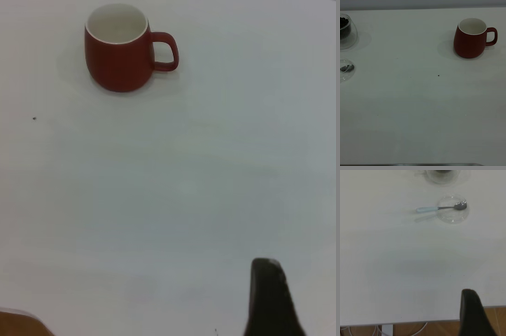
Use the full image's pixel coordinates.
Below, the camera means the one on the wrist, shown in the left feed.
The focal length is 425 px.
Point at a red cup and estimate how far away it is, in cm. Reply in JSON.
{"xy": [117, 52], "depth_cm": 49.7}
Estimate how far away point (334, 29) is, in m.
0.630
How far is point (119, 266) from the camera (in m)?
0.442
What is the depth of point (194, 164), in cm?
50.7
